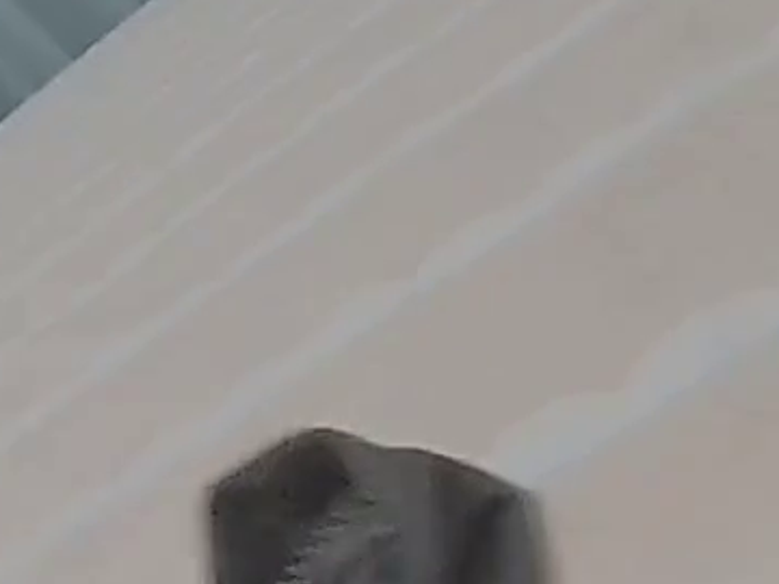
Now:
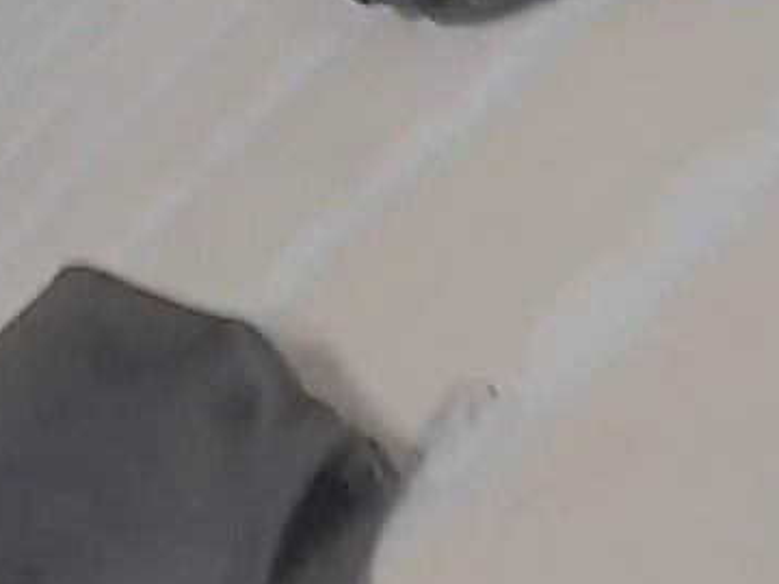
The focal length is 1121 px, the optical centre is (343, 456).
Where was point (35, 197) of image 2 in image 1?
[549, 162]
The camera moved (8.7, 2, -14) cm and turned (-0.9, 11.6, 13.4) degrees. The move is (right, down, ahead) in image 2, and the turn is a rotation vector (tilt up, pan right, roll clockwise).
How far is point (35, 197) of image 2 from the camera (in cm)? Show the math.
In image 1: (549, 162)
Lens distortion: too large to triangulate
Estimated depth ≈ 37.6 cm
